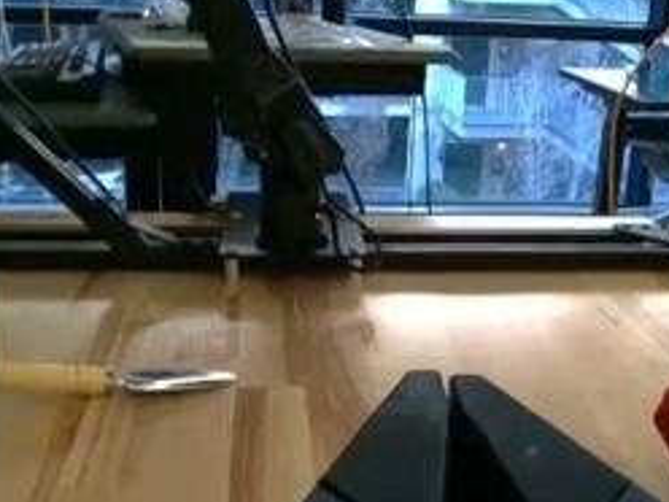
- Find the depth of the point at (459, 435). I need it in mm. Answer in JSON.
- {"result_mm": 86}
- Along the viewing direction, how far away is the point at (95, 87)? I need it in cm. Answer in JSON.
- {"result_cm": 122.0}
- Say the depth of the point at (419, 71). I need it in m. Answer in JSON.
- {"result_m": 1.251}
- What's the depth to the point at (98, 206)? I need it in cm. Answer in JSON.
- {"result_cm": 75.8}
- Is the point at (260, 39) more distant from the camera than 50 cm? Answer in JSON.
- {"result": true}
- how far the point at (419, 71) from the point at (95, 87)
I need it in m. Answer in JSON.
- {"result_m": 0.455}
